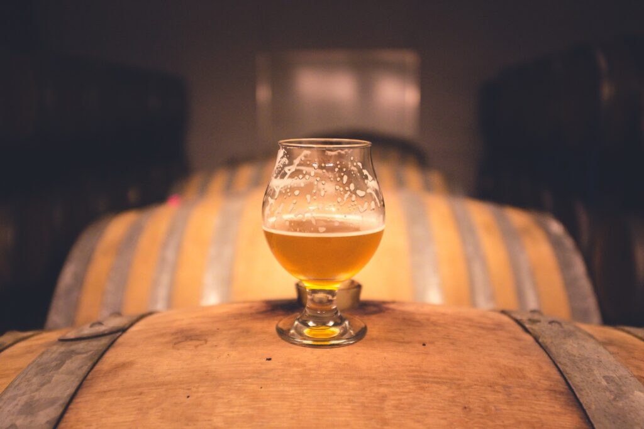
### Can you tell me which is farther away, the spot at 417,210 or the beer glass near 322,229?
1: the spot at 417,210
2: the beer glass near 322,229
1

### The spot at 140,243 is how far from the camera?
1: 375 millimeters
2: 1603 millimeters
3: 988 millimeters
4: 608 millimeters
3

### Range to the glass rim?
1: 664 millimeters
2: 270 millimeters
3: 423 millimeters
1

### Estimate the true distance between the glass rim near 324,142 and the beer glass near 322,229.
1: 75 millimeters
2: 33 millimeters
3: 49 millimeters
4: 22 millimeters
1

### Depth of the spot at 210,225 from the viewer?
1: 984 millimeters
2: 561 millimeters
1

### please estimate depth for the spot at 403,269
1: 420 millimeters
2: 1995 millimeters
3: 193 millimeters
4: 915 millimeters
4

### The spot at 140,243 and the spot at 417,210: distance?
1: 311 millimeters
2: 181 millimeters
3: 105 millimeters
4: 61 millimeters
1

